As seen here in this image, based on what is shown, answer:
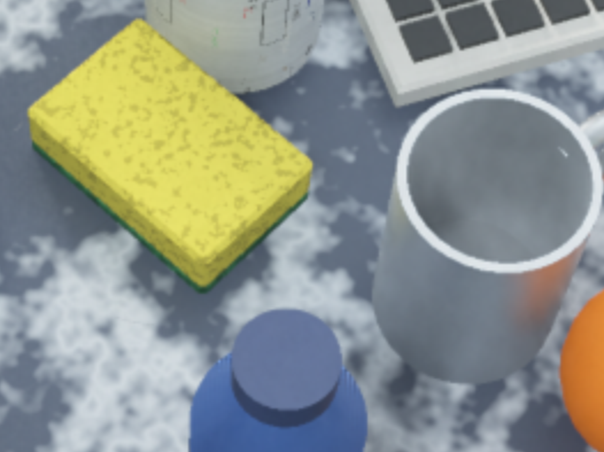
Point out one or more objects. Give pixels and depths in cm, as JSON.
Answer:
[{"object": "bottle", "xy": [279, 427], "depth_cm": 55.8}]

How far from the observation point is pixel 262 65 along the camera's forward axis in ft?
2.432

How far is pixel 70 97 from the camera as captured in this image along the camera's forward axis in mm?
726

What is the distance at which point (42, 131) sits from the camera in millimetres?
725

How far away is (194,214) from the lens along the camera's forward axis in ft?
2.322

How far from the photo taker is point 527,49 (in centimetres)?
76.2

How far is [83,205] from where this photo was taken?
0.738 m
